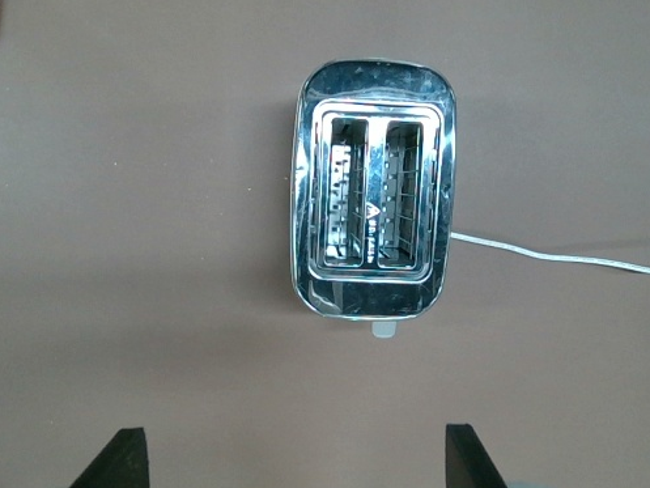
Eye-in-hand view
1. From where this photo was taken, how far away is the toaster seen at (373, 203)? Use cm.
48.3
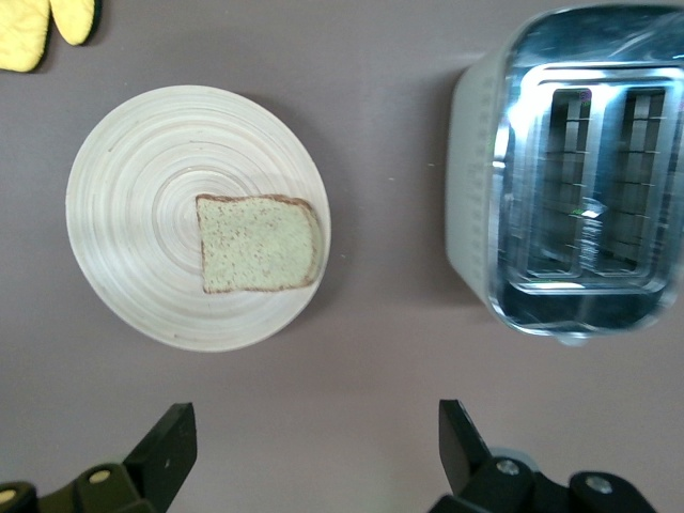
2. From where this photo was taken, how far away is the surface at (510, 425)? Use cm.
56.0
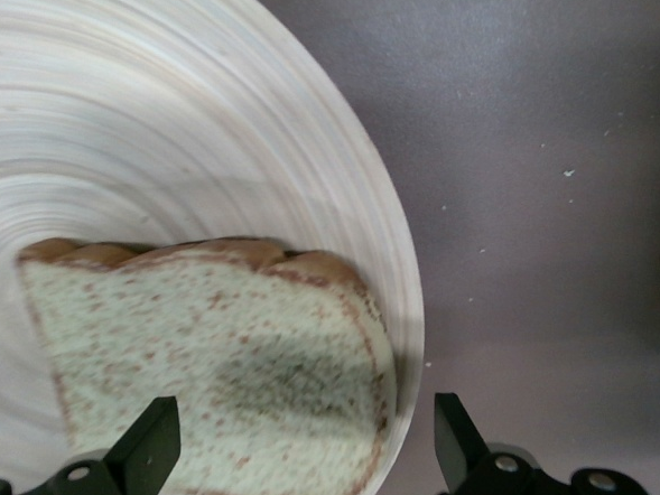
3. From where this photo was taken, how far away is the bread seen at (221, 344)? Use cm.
16.6
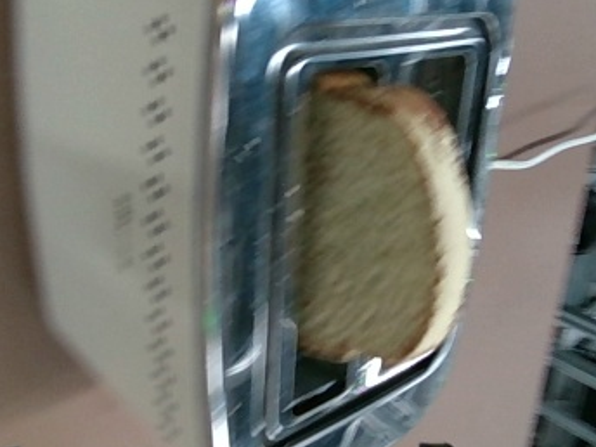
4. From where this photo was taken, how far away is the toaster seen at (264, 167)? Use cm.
21.1
